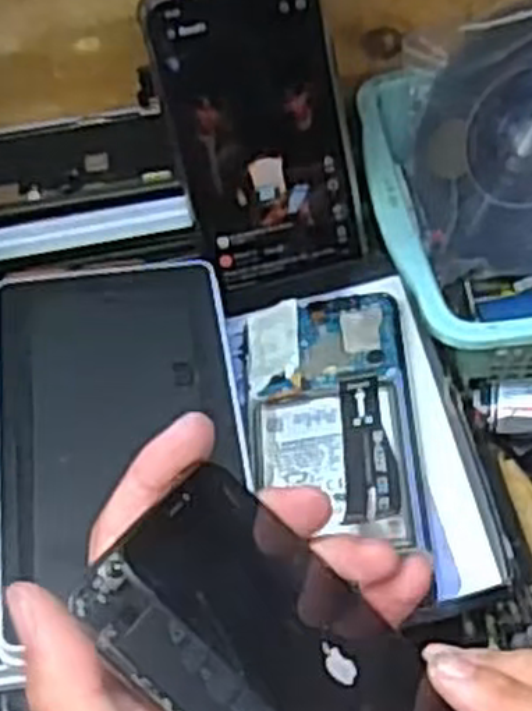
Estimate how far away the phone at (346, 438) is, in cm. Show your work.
Edge pixels: (364, 294), (397, 547)
Physical span across the view ≈ 10.8 cm
Span in pixels = sqrt((397 - 364)^2 + (547 - 294)^2) = 255 px
Focal length ≈ 1050 px
Distance = focal length * physical span / span in pixels = 1050 * 10.8 / 255 = 44.5 cm
